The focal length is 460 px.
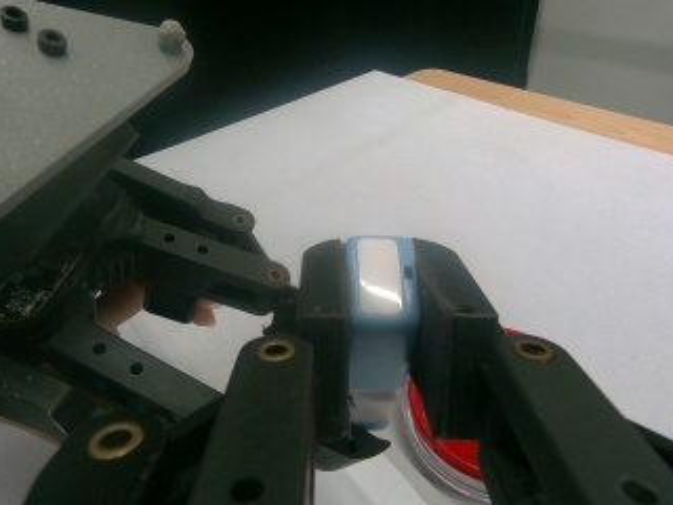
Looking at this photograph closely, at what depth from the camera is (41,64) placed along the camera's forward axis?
2.70 inches

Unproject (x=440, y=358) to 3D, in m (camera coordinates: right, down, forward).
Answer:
(0.021, 0.022, 0.094)

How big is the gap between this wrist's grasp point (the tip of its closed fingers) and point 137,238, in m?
0.06

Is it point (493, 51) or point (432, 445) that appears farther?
point (493, 51)

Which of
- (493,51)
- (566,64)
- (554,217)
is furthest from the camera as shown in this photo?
(566,64)

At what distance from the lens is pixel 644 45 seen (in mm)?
1341

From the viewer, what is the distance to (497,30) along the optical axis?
3.827ft

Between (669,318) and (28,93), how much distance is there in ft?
0.92

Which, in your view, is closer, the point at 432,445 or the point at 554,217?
the point at 432,445

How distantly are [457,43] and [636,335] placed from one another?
994mm

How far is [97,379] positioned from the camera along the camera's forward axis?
0.294 ft

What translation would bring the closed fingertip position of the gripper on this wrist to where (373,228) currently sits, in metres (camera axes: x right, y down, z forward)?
(0.017, -0.023, 0.211)

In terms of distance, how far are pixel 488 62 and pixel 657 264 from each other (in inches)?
41.46

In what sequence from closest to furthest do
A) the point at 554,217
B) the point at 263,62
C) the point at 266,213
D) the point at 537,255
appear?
1. the point at 537,255
2. the point at 554,217
3. the point at 266,213
4. the point at 263,62

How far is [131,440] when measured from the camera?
0.07 metres

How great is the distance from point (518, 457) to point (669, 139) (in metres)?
0.45

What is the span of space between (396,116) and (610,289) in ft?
0.91

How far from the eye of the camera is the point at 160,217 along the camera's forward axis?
135 mm

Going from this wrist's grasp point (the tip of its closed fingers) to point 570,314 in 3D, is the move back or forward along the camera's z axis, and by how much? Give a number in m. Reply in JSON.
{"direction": "forward", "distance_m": 0.132}

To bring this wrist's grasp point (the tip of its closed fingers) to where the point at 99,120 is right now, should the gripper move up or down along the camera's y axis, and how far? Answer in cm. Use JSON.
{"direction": "up", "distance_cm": 2.6}

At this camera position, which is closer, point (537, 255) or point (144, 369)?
point (144, 369)

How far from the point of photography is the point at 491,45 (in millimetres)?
1158

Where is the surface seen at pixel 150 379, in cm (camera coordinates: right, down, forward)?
(-3.8, 2.6, 9.2)

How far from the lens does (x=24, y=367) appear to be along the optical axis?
8.5 cm

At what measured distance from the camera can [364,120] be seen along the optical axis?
0.46 meters

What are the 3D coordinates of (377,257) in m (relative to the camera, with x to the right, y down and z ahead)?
(0.010, 0.001, 0.113)
